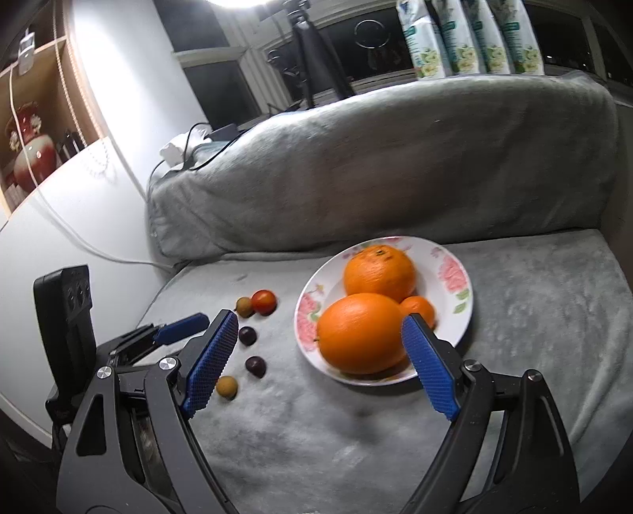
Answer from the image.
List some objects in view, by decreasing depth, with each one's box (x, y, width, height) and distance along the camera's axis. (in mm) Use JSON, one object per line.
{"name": "small brown round fruit", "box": [235, 297, 19, 21], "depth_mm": 313}
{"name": "red cherry tomato", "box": [251, 290, 26, 26], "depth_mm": 304}
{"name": "dark purple berry", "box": [239, 326, 19, 20], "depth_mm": 276}
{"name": "dark purple berry", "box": [245, 356, 22, 22], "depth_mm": 235}
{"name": "white floral plate", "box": [294, 236, 180, 150], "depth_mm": 223}
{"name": "small brown round fruit", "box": [215, 376, 23, 24], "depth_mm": 221}
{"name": "orange fruit", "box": [343, 245, 73, 57], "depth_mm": 212}
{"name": "orange fruit", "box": [400, 296, 36, 33], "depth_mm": 195}
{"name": "orange fruit", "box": [316, 293, 90, 81], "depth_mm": 155}

